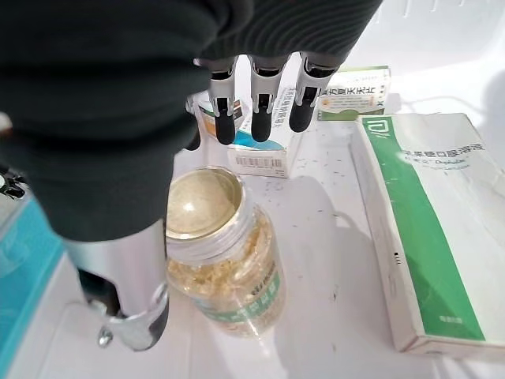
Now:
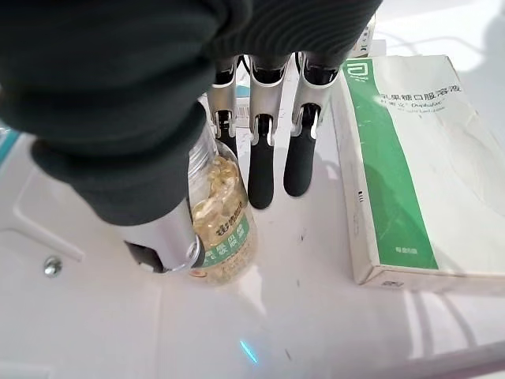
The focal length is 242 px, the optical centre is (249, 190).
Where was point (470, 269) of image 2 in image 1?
out of view
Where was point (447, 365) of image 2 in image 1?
out of view
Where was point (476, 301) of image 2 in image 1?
out of view
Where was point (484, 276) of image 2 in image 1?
out of view
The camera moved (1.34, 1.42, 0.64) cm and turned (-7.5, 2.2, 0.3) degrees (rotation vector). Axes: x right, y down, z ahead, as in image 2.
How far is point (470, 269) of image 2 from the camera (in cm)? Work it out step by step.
Same point in image 1: out of view, so can't triangulate
Estimated depth ≈ 9.6 cm
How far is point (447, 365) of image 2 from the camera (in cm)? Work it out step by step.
Same point in image 1: out of view, so can't triangulate
Estimated depth ≈ 10.3 cm
